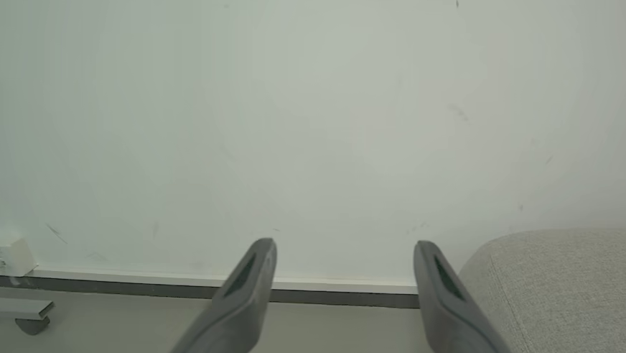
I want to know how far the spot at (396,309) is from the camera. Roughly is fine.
Roughly 75 centimeters.

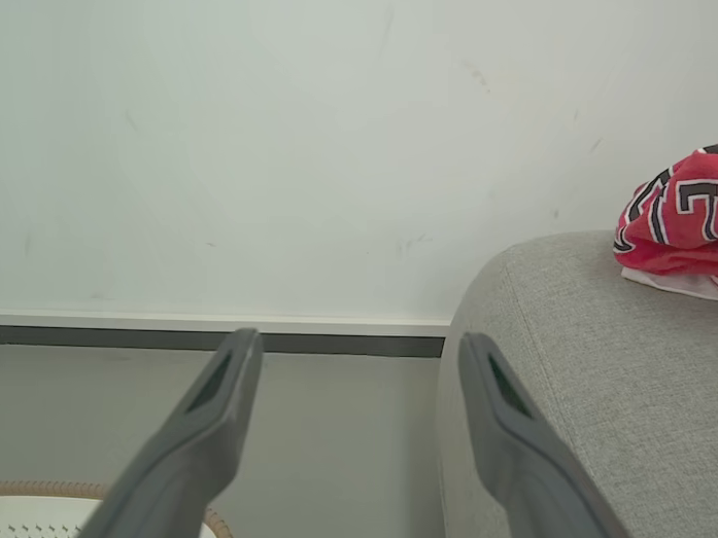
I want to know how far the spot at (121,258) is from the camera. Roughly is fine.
Roughly 75 centimeters.

